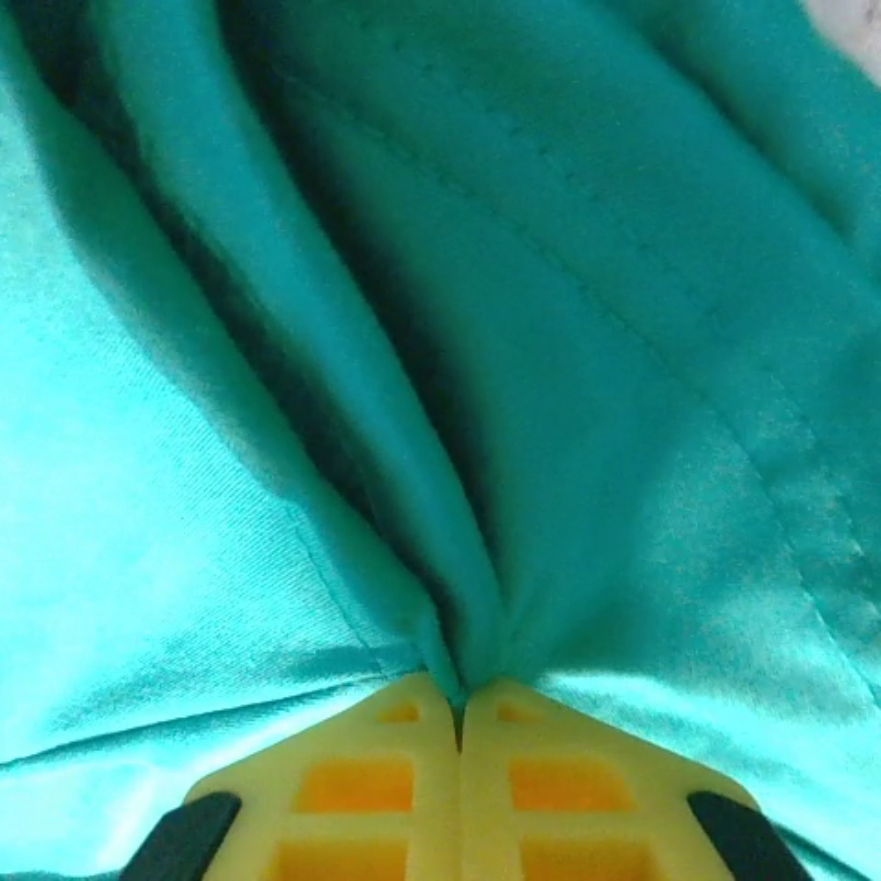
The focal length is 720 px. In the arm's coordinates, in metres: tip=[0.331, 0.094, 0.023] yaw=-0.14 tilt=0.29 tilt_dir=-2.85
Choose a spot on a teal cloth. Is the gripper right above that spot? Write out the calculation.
Teal cloth: at (327, 349)
Where the gripper would land: (475, 667)
Offset right in the image: about -0.016 m
Offset up in the image: about 0.047 m
Image right, in the arm's axes = (cos(yaw), sin(yaw)) = (cos(-0.14), sin(-0.14)) = (0.990, -0.140)
Image up, in the arm's axes = (-sin(yaw), cos(yaw)) = (0.140, 0.990)
Move = offset right * image right + offset up * image up = -0.016 * (0.990, -0.140) + 0.047 * (0.140, 0.990) = (-0.009, 0.049) m
Target = tip + move = (0.331, 0.094) + (-0.009, 0.049) = (0.322, 0.143) m
Length of the move = sqrt((-0.009)^2 + 0.049^2) = 0.050 m
Lined up (within 0.02 m)? 0.050 >= 0.02, so no
